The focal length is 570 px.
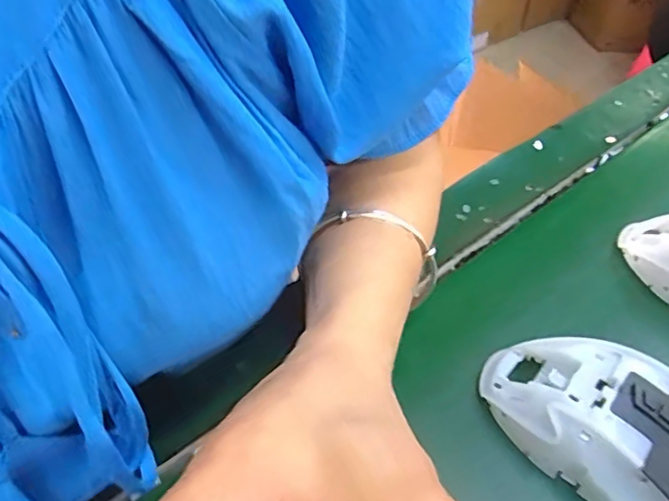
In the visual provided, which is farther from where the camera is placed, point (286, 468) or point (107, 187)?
point (107, 187)

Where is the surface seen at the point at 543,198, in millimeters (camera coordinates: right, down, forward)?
(147, -36, 385)

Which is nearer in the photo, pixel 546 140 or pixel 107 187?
pixel 107 187

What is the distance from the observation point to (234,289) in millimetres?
215

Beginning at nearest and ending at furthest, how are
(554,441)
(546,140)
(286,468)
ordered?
(286,468) < (554,441) < (546,140)

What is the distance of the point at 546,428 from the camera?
0.778 ft

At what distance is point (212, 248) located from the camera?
0.654ft

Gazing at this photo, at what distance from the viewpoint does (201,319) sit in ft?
0.687

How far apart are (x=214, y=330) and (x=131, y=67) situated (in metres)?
0.099

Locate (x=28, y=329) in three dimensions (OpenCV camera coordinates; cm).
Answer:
(-9.1, 2.4, 17.8)

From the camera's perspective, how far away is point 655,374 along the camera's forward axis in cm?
24.1

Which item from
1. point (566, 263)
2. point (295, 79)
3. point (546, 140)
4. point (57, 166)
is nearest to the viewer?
point (57, 166)

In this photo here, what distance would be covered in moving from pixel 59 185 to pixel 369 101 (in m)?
0.120

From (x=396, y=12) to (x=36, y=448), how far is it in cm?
20.0

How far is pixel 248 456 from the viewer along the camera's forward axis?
14.1cm

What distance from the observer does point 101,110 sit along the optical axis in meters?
0.162

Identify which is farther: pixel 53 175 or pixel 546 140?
pixel 546 140

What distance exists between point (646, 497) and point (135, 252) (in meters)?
0.217

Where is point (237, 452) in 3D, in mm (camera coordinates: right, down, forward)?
(-23, 50, 141)

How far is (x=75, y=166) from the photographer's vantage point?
0.165 metres

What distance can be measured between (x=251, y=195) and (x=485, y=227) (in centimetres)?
20.3

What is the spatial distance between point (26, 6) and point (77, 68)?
0.017 m

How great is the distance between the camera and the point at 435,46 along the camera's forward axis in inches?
8.61
